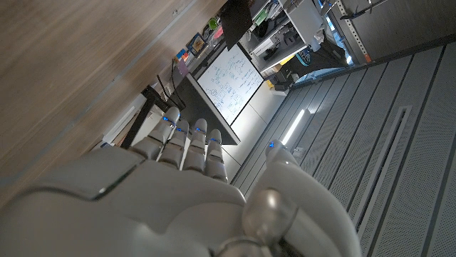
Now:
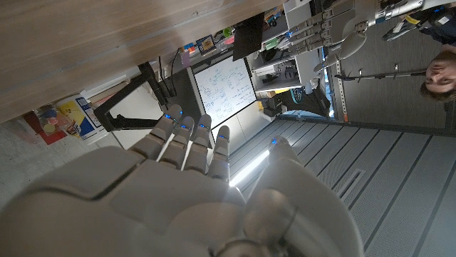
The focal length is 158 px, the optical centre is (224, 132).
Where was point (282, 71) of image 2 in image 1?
[281, 39]
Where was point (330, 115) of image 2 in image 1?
[349, 62]
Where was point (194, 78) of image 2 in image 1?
[197, 84]
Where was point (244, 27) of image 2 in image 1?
[228, 11]
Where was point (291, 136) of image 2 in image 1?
[312, 102]
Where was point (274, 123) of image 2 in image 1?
[290, 95]
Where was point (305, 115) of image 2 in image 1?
[320, 74]
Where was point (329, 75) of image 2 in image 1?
[333, 21]
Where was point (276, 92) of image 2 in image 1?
[282, 63]
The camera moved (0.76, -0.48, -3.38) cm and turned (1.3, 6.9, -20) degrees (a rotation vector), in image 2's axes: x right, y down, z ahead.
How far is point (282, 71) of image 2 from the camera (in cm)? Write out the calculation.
Match in image 1: (281, 39)
Lens distortion: small, but non-square pixels can throw off triangulation
Estimated depth ≈ 240.5 cm
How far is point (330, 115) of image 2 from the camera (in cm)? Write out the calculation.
Match in image 1: (349, 62)
Lens distortion: small, but non-square pixels can throw off triangulation
Estimated depth ≈ 255.3 cm
